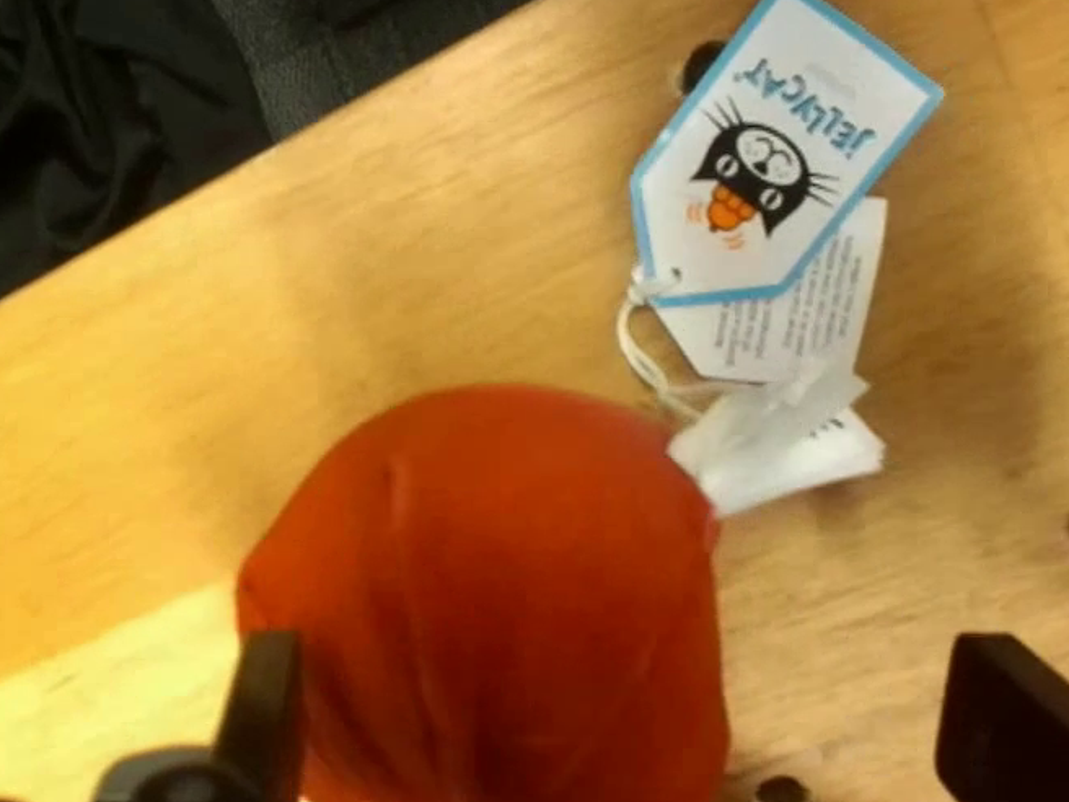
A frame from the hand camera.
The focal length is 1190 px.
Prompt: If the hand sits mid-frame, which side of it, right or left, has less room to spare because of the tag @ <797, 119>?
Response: Right.

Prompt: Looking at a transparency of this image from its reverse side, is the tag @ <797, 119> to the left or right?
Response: Left.

